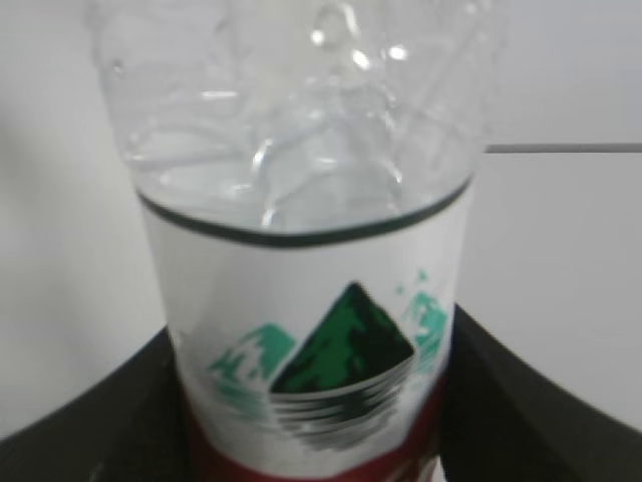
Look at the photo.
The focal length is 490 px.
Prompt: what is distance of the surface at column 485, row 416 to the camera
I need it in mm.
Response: About 78 mm.

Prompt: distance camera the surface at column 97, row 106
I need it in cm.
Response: About 29 cm.

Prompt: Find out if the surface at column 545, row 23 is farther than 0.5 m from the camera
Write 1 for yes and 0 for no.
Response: 0

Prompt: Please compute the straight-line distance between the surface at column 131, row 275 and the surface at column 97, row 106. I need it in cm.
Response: About 11 cm.

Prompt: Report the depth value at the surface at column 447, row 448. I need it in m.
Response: About 0.10 m.

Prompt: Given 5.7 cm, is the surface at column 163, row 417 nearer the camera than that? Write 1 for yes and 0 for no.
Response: 0

